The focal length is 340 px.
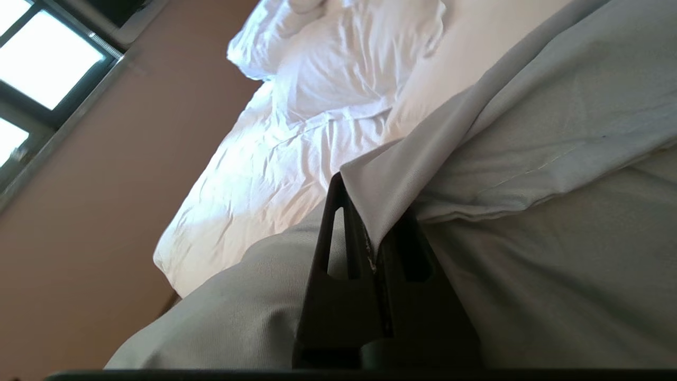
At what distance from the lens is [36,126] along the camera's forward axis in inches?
71.66

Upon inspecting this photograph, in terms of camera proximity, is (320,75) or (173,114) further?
(173,114)

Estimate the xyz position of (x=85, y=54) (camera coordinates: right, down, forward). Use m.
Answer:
(-1.462, -0.792, 1.950)

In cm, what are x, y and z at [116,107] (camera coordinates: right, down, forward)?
(-131.3, -49.8, 199.6)

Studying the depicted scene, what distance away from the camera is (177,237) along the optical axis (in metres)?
1.318

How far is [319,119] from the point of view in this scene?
111.6cm

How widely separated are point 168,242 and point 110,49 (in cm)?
135.9

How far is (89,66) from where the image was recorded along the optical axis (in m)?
1.963

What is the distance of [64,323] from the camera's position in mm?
1905

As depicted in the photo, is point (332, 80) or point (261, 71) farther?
point (261, 71)

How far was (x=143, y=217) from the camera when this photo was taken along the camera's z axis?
6.977 feet

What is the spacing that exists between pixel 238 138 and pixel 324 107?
60.0 centimetres

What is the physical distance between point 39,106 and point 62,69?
24.0 cm

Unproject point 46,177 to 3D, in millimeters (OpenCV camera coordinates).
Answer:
(-1566, -77, 1814)

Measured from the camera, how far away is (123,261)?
207.2cm

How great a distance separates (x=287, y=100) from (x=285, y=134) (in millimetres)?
130

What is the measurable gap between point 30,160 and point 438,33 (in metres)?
2.170

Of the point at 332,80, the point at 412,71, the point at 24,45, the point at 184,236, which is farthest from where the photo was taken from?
the point at 24,45

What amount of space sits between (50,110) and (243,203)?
4.982 feet

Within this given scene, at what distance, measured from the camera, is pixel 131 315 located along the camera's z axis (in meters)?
2.125

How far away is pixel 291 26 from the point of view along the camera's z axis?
1.317 meters

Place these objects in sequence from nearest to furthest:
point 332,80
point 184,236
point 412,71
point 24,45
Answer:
1. point 412,71
2. point 332,80
3. point 184,236
4. point 24,45

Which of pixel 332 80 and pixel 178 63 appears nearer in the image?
pixel 332 80
